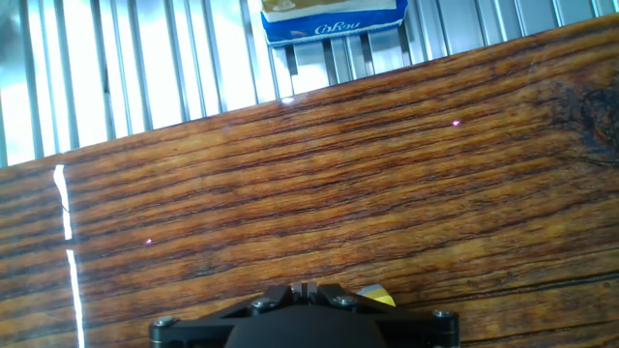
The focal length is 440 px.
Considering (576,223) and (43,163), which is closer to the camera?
(576,223)

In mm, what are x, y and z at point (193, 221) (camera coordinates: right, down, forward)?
(-122, 53, 449)

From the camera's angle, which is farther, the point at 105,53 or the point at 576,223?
the point at 105,53

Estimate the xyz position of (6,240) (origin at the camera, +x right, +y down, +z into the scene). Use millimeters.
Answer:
(-318, 73, 455)

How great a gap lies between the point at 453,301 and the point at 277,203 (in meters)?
0.199

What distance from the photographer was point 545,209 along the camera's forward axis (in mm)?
436

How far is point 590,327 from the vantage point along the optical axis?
42.3 cm

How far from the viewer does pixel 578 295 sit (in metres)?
0.426

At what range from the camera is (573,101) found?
1.463ft

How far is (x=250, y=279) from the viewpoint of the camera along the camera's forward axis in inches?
17.37

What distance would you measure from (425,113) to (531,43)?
5.18 inches

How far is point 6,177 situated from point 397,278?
1.377 feet

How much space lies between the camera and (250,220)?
1.467ft

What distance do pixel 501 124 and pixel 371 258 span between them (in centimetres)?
19.0

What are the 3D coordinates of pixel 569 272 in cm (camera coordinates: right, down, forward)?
(25.1, 10.0, 42.9)

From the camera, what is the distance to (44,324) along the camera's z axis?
1.461 ft

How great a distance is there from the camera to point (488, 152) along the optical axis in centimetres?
44.4

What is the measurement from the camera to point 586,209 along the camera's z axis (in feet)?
1.425

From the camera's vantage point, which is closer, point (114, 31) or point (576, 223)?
point (576, 223)

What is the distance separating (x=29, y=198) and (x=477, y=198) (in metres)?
0.461

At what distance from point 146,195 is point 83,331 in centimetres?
14.9
